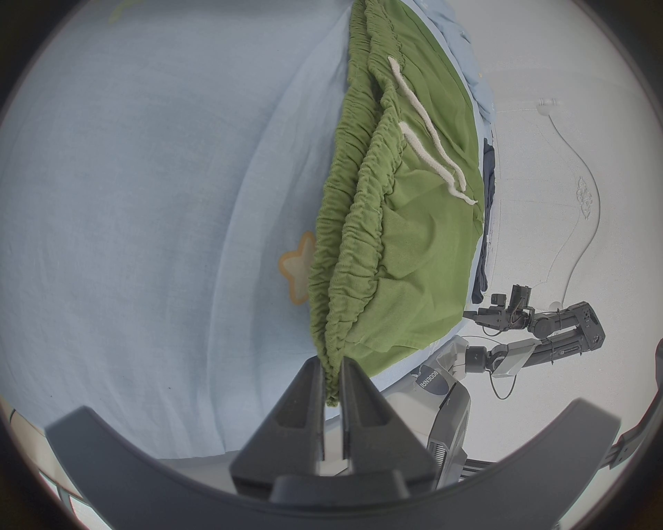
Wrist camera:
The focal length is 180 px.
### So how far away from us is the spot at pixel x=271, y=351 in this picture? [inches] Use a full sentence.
Relative to the camera, the spot at pixel x=271, y=351 sits at a depth of 4 inches.

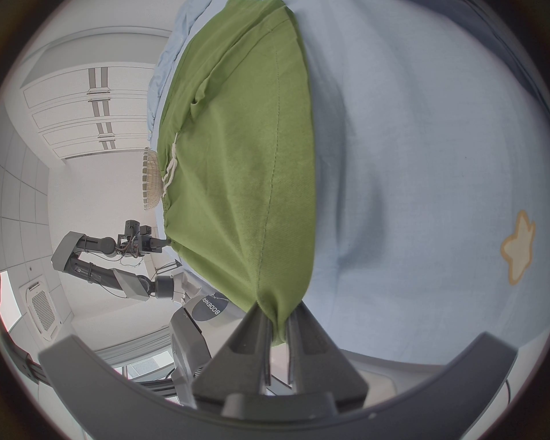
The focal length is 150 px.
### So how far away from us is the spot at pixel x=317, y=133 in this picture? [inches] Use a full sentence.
Relative to the camera, the spot at pixel x=317, y=133 sits at a depth of 3 inches.

